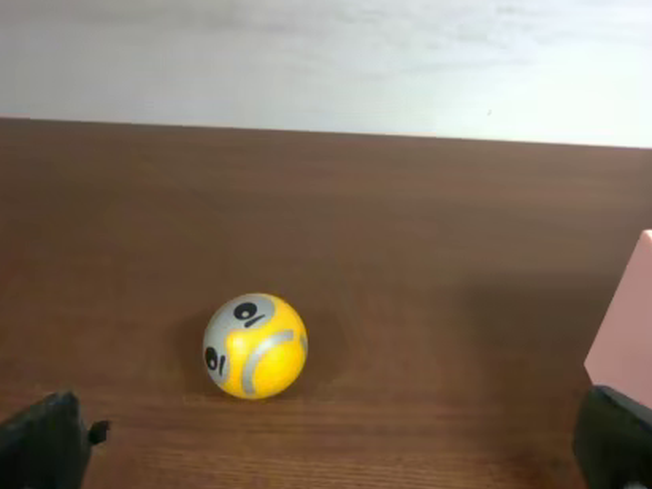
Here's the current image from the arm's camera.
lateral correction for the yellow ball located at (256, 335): Left.
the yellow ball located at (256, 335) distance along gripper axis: 15.2 centimetres.
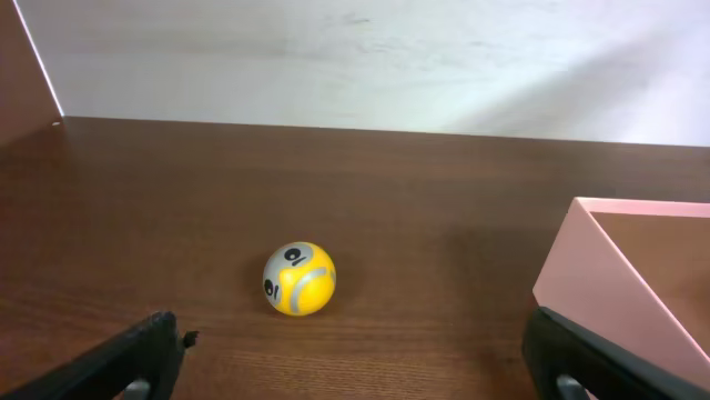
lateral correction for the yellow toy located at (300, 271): Left.
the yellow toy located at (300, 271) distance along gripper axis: 15.2 centimetres.
